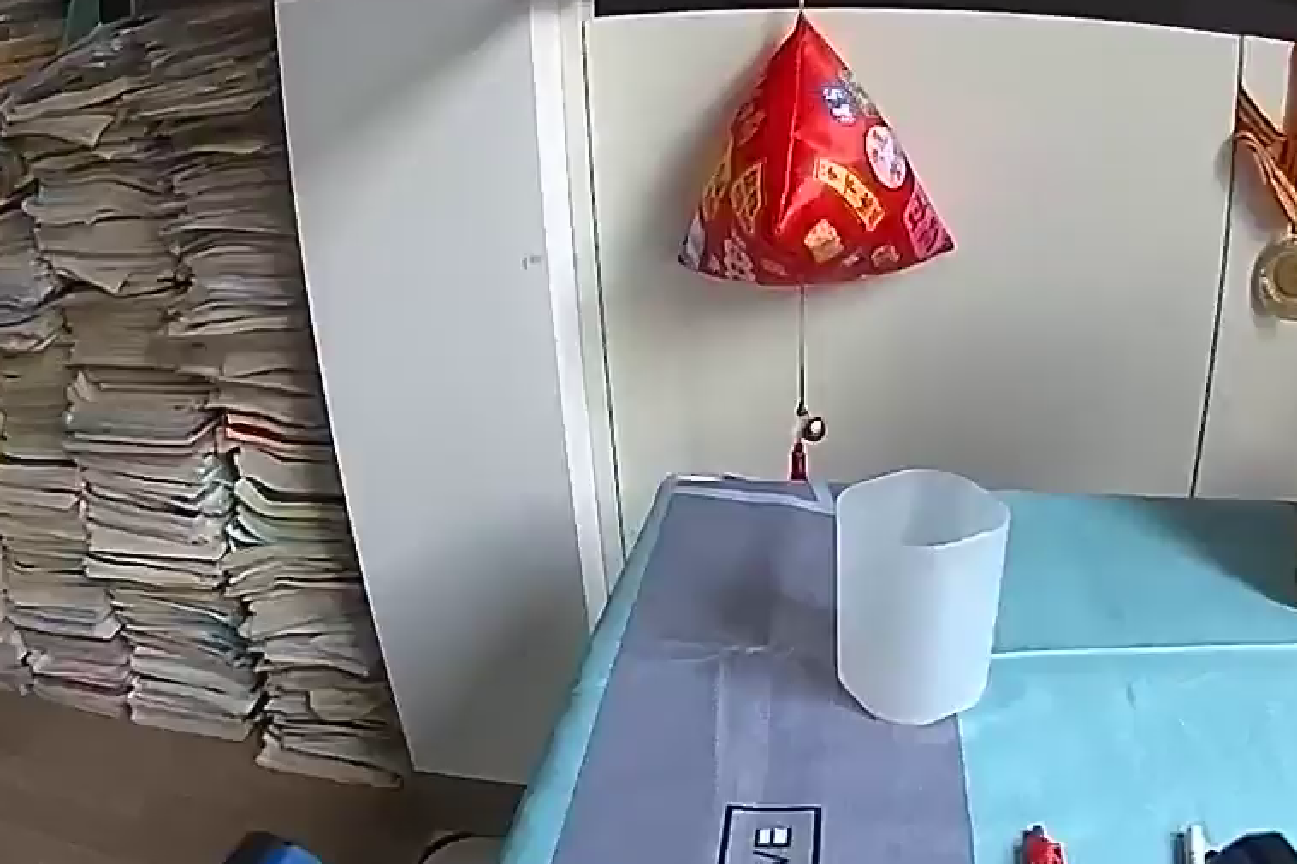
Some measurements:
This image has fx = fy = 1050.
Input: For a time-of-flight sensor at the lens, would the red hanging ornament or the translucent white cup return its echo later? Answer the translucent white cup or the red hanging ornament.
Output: the red hanging ornament
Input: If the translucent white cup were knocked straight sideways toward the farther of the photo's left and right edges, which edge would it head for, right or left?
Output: left
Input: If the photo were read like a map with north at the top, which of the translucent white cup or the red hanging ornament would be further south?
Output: the translucent white cup
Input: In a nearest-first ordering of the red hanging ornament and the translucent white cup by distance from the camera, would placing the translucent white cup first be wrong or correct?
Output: correct
